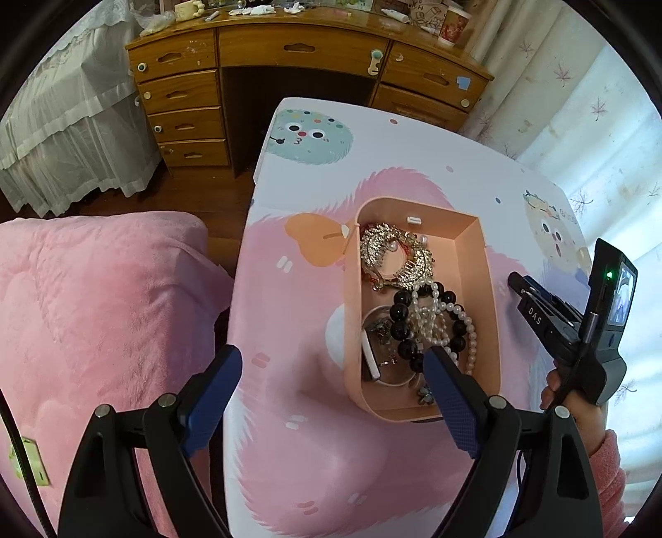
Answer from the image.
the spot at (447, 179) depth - 29.9 centimeters
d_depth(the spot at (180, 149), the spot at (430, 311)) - 61.5 centimeters
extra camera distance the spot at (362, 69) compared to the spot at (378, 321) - 35.4 centimeters
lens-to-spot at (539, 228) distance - 31.3 centimeters
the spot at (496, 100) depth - 50.9 centimeters
